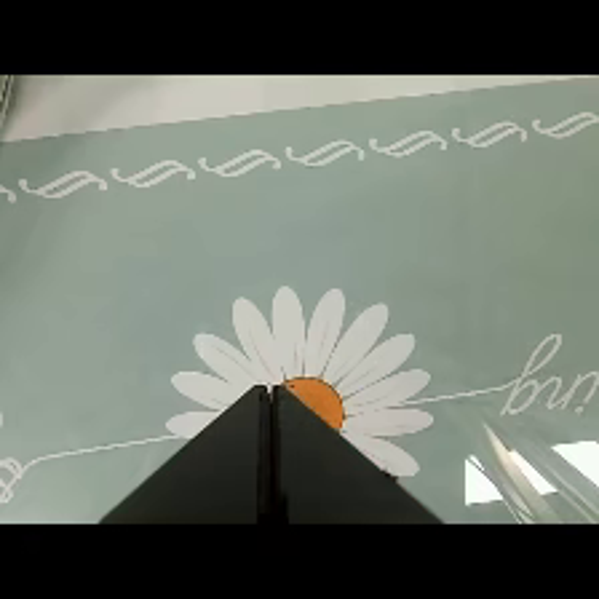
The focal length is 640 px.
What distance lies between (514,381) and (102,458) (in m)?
0.190

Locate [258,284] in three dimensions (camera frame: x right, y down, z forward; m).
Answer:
(-0.009, -0.011, 0.272)

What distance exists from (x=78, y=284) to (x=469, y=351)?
173mm

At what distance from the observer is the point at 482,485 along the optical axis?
12.15 inches

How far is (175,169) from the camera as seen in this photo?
256 mm

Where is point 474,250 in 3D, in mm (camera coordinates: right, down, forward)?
(85, -26, 280)

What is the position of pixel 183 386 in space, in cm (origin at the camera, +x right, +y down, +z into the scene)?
(-4.2, 3.3, 27.8)

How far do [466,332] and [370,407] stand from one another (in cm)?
5.5

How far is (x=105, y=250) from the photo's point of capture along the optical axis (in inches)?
10.24

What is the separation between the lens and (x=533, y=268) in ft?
0.937

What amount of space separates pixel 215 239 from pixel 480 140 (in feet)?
0.387

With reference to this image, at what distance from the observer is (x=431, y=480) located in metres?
0.305

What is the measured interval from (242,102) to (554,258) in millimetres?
153

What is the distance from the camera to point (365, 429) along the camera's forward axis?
294 mm

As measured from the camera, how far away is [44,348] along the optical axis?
26.7cm

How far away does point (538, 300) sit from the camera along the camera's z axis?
29.0cm

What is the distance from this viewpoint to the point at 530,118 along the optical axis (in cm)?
26.9

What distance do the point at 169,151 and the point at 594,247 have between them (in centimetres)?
19.0
